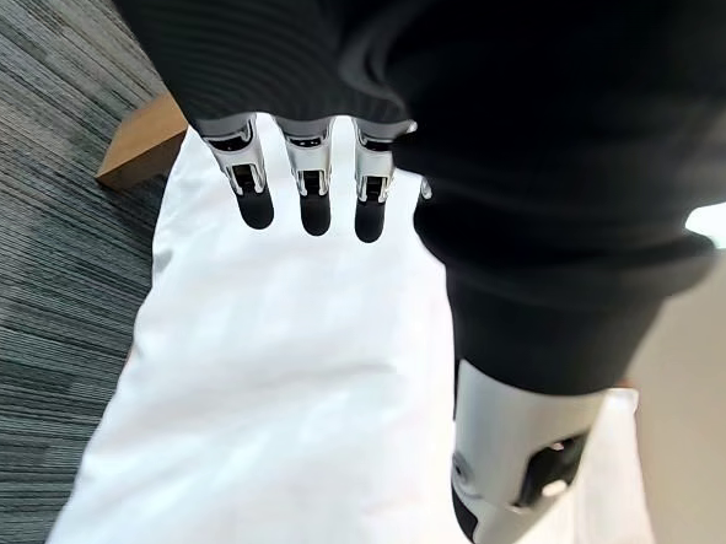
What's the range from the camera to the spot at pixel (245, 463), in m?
0.267
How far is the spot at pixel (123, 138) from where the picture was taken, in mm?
771
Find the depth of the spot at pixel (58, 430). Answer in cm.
66.1
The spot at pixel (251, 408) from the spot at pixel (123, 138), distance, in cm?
71.4
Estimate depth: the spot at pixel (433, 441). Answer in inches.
9.9
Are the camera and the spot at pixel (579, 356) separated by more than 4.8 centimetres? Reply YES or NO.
YES
